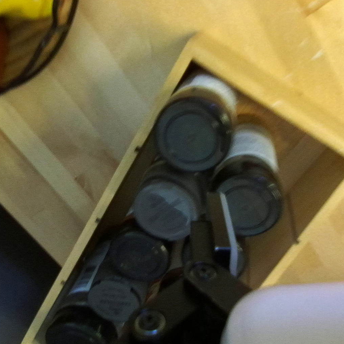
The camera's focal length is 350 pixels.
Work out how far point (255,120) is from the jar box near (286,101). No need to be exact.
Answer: 56 millimeters
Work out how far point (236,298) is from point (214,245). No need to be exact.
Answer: 22 millimeters
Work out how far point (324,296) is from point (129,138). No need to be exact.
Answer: 274 millimeters
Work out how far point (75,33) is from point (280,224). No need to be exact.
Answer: 234 millimeters
